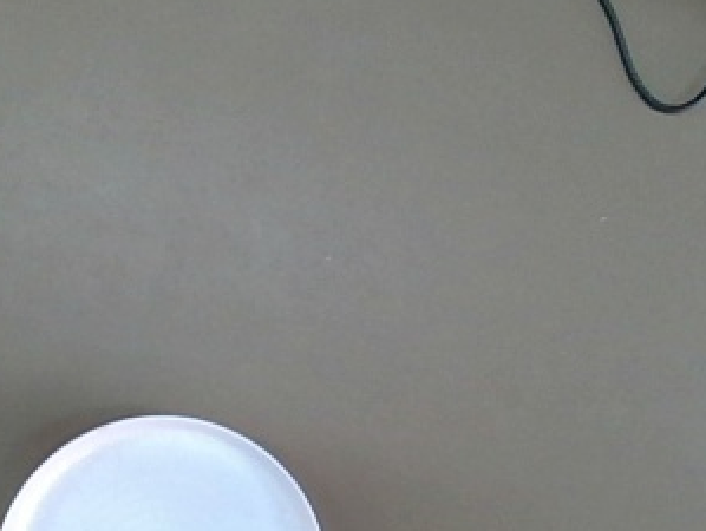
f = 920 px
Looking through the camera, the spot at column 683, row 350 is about 56.5 centimetres away.
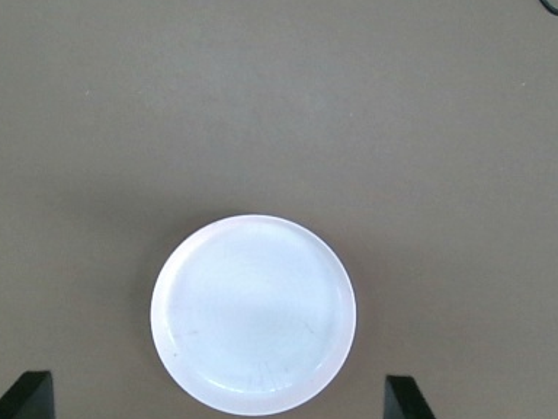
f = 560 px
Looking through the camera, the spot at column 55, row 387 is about 52.9 centimetres away.
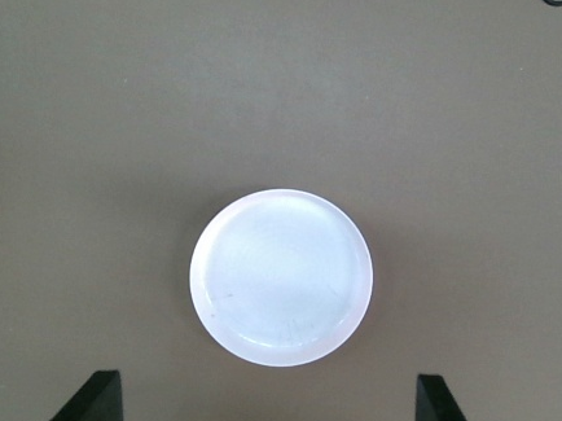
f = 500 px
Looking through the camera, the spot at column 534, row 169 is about 50.7 centimetres away.
